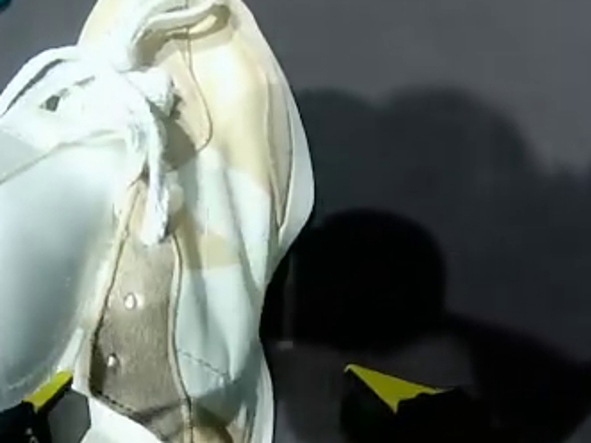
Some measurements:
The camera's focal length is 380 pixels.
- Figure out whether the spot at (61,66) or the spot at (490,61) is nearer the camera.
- The spot at (61,66).
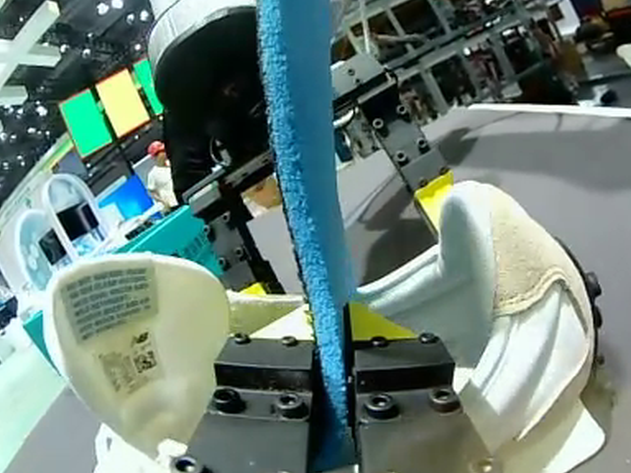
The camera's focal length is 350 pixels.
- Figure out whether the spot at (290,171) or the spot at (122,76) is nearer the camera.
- The spot at (290,171).
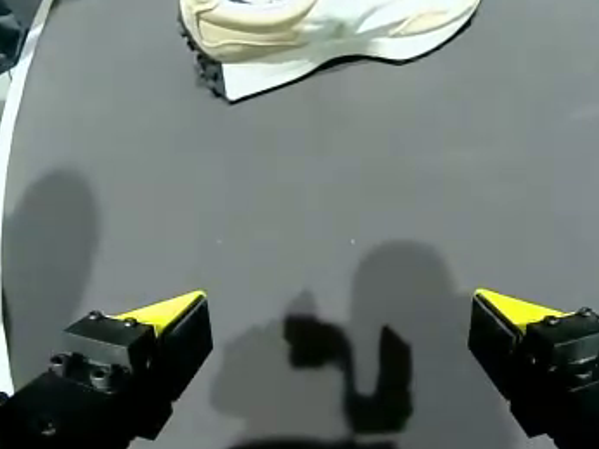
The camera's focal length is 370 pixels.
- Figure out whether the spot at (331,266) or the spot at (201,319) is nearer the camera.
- The spot at (201,319).
